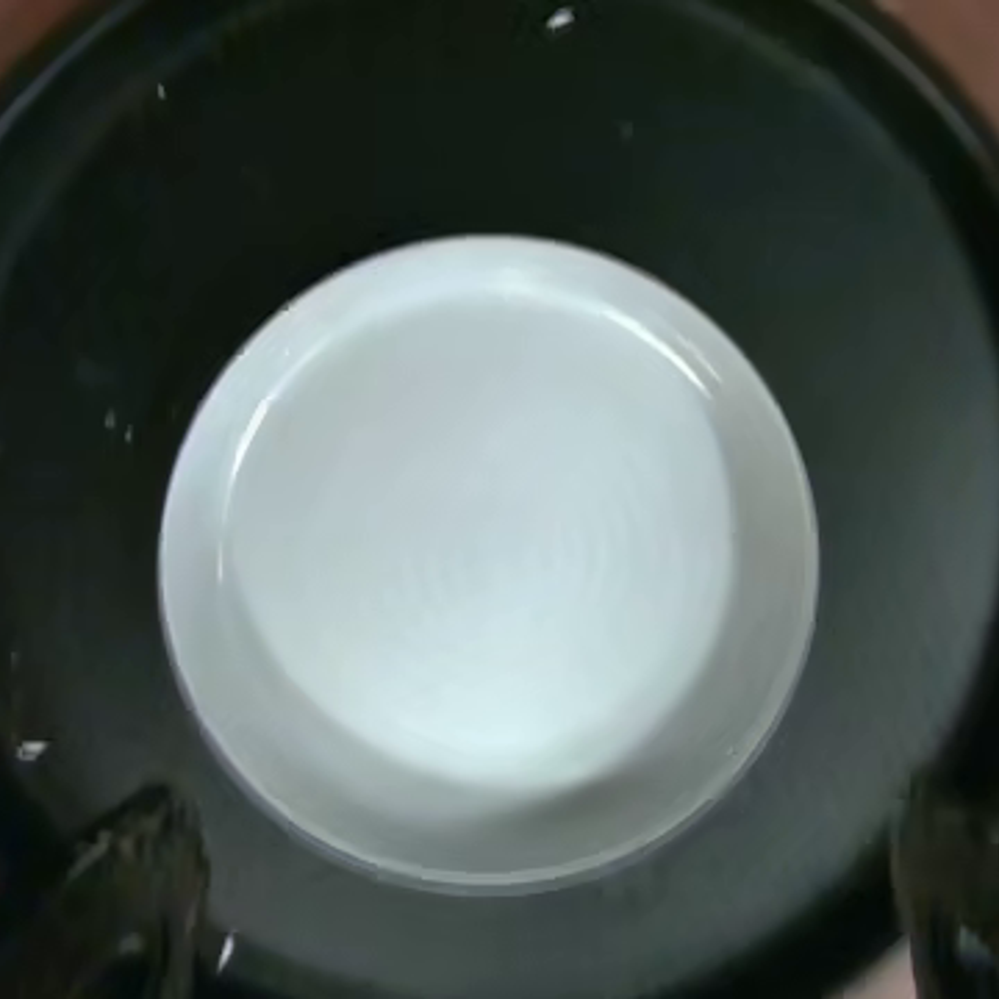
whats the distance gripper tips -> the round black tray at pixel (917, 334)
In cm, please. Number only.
23.4
